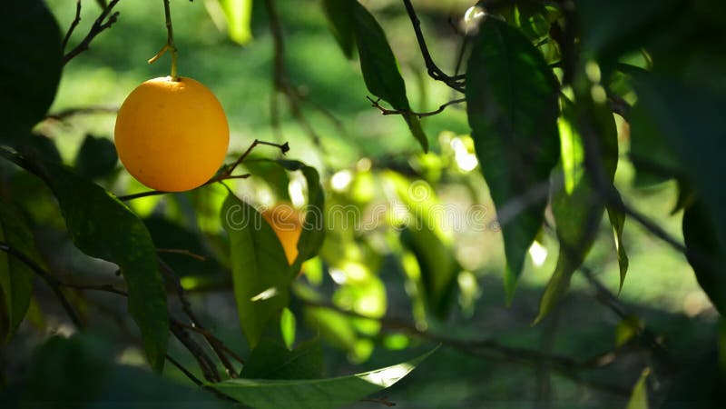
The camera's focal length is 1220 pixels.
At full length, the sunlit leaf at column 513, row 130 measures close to fourteen centimetres.
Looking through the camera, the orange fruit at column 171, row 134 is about seventy centimetres away.
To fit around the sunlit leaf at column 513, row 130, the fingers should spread four centimetres.
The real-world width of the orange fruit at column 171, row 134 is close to seven centimetres.
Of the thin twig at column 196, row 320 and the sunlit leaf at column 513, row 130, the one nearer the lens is the sunlit leaf.
